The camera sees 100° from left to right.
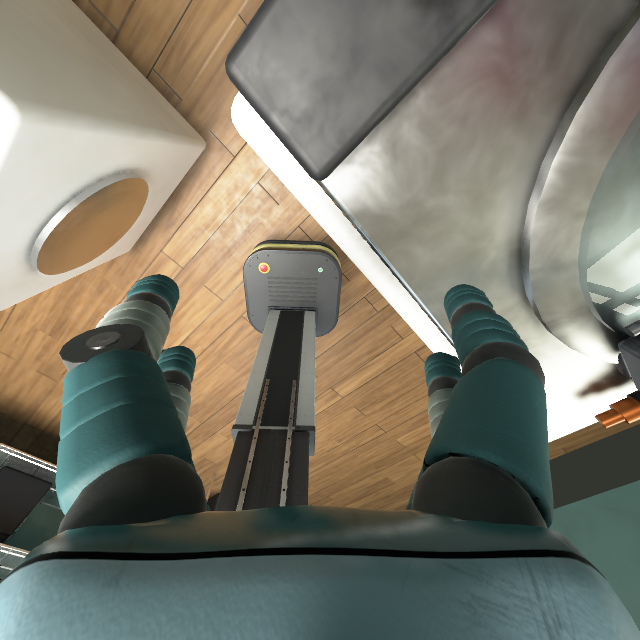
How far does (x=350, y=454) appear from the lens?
222.8cm

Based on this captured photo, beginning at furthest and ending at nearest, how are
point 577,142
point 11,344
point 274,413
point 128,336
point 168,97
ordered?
point 11,344, point 168,97, point 274,413, point 577,142, point 128,336

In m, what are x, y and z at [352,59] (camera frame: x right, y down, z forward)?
(0.028, -0.223, 0.229)

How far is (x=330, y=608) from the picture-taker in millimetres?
25

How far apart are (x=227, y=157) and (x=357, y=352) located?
4.045 ft

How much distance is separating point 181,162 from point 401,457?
247.5 centimetres

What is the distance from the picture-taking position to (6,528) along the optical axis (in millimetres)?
1549

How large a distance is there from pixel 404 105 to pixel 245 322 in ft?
4.659

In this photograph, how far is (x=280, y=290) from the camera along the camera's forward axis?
47.44 inches

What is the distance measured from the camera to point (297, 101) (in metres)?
0.243

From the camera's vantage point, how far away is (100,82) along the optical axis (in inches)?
26.78

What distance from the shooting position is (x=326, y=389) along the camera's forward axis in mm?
1852

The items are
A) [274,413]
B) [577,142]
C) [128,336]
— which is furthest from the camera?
[274,413]

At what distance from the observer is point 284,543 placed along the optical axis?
0.030m

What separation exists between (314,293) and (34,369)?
1.956 metres

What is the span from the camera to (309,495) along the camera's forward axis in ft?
8.356

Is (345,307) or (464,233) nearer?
(464,233)

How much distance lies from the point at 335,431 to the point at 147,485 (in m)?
2.212

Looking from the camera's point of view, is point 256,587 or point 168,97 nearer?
point 256,587

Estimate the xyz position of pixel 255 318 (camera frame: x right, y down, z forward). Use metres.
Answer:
(-0.308, -0.007, 1.276)

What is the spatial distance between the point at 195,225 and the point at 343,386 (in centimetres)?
131.1

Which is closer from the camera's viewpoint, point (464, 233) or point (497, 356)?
point (497, 356)

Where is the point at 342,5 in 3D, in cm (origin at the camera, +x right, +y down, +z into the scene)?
(1.8, -25.0, 21.3)
